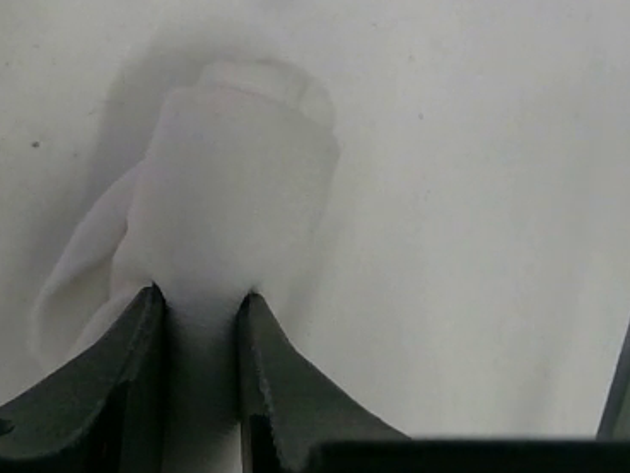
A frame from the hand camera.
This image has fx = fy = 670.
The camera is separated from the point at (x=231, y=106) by 5.5 inches.
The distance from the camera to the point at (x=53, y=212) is 6.3 inches.
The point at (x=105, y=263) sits 6.2 inches from the camera.
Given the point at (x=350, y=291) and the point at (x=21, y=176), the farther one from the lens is the point at (x=350, y=291).
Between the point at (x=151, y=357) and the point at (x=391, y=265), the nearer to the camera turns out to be the point at (x=151, y=357).
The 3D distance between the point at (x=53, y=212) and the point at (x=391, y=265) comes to 4.0 inches.
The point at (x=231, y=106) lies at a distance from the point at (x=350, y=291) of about 3.1 inches.
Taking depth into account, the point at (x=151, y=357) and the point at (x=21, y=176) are 3.2 inches apart.
